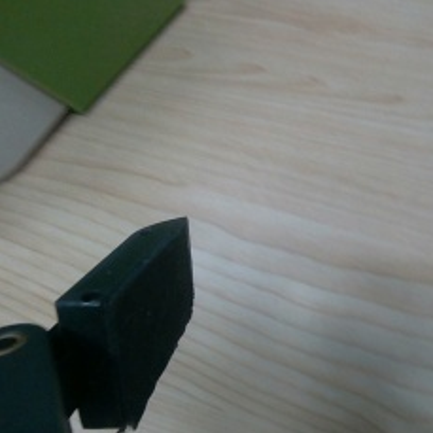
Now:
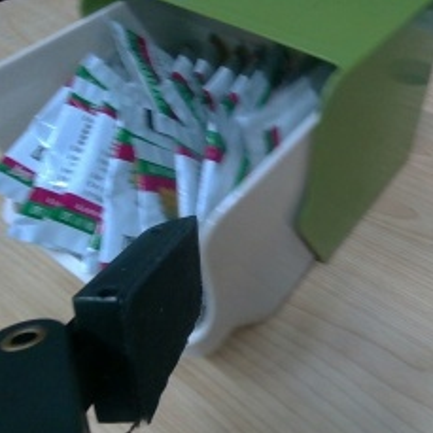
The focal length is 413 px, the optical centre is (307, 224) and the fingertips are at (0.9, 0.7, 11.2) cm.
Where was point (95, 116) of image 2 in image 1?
out of view
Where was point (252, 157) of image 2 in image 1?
out of view
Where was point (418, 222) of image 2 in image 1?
[193, 60]
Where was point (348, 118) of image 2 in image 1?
out of view
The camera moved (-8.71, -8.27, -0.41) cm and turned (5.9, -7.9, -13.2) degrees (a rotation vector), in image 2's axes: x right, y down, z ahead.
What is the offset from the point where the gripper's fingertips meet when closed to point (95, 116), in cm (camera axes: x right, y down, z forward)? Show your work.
Same point in image 1: out of view, so can't triangulate
Depth: about 19.5 cm
Right of the camera = (x - centre x) * depth / focal length = (95 - 307) * 19.5 / 413 = -10.0 cm
Down from the camera = (y - centre y) * depth / focal length = (116 - 224) * 19.5 / 413 = -5.1 cm
From the fingertips = (right, down, depth) - fingertips = (-10.0, -5.1, 19.5) - (0.9, 0.7, 11.2) = (-10.9, -5.8, 8.3) cm
Would the fingertips close on that exact spot? no
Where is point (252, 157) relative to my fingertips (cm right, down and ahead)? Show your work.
Same point in image 1: out of view, so can't triangulate
Depth: about 18.1 cm
Right of the camera = (x - centre x) * depth / focal length = (252 - 307) * 18.1 / 413 = -2.4 cm
Down from the camera = (y - centre y) * depth / focal length = (157 - 224) * 18.1 / 413 = -2.9 cm
From the fingertips = (right, down, depth) - fingertips = (-2.4, -2.9, 18.1) - (0.9, 0.7, 11.2) = (-3.3, -3.6, 6.9) cm
Would the fingertips close on that exact spot? no
